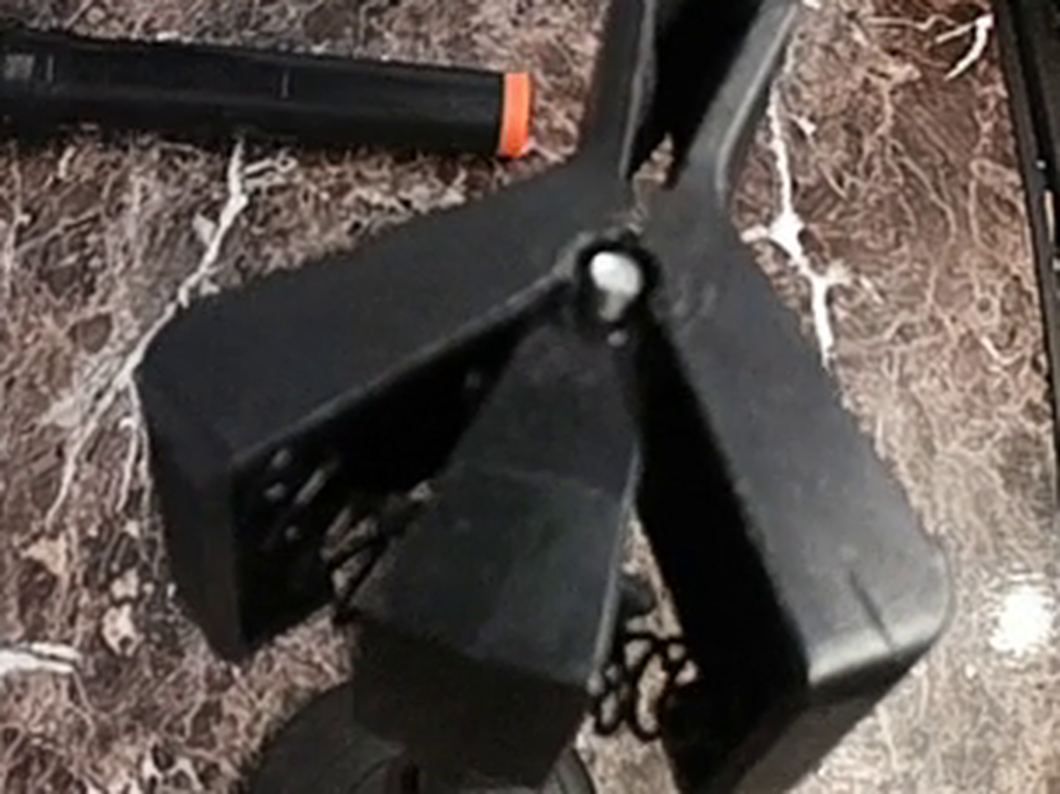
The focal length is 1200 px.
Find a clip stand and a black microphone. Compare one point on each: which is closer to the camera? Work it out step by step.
Clip stand: pixel (557, 358), depth ≈ 7.8 cm
Black microphone: pixel (5, 78), depth ≈ 43.2 cm
Comparison: 7.8 < 43.2
Answer: clip stand
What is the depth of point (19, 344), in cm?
41.7
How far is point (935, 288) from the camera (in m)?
0.461
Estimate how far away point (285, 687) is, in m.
0.363
